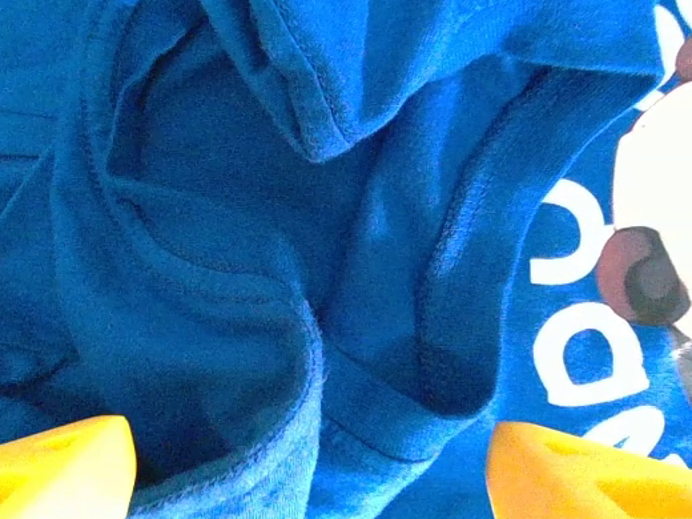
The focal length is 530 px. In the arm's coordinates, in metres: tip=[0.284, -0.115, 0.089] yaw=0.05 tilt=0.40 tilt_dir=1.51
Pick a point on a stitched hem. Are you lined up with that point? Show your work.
Stitched hem: pixel (475, 252)
Where the gripper would land: (308, 423)
Gap right in the image ~ 0.044 m
Gap up in the image ~ 0.033 m
Image right, in the arm's axes = (cos(yaw), sin(yaw)) = (cos(0.05), sin(0.05)) = (0.999, 0.050)
Image up, in the arm's axes = (-sin(yaw), cos(yaw)) = (-0.050, 0.999)
Move = gap right * image right + gap up * image up = 0.044 * (0.999, 0.050) + 0.033 * (-0.050, 0.999) = (0.042, 0.035) m
Target = tip + move = (0.284, -0.115) + (0.042, 0.035) = (0.326, -0.080) m
Length of the move = sqrt(0.042**2 + 0.035**2) = 0.055 m
Lined up (within 0.02 m)? 0.055 >= 0.02, so no
